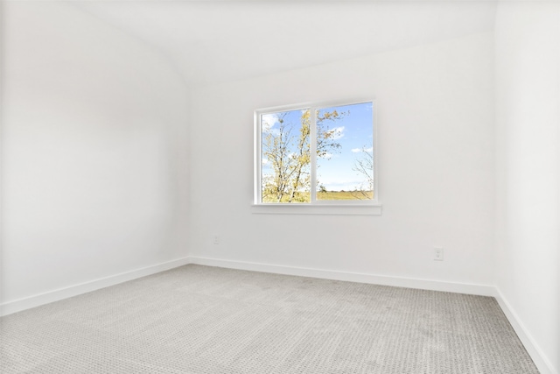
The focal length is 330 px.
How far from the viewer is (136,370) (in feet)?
5.37

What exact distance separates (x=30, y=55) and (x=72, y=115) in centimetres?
53

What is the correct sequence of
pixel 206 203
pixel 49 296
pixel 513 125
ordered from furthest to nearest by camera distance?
1. pixel 206 203
2. pixel 49 296
3. pixel 513 125

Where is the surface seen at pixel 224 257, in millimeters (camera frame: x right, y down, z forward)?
(-682, 860, 4098)

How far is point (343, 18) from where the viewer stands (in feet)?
10.0

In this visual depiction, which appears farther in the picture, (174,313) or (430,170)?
(430,170)

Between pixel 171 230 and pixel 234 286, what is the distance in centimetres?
134

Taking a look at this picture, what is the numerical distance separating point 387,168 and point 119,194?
106 inches

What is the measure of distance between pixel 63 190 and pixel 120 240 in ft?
2.54

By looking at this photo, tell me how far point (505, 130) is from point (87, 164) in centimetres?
351

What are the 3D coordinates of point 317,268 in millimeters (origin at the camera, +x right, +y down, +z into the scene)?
(398, 871, 3570)

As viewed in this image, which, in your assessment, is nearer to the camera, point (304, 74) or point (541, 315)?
point (541, 315)

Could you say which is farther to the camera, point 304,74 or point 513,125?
point 304,74

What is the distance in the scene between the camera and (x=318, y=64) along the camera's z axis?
3615mm

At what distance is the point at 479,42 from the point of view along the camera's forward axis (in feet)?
9.63

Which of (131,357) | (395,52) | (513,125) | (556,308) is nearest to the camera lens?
(556,308)

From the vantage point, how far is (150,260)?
3.76 m

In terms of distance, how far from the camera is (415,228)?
3.14 metres

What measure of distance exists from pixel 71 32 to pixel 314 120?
2.44m

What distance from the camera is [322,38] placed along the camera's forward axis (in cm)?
329

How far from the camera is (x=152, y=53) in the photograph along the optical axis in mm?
3828

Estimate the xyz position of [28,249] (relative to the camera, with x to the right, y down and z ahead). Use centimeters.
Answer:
(-196, 49, 261)

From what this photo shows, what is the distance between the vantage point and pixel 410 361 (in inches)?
67.4
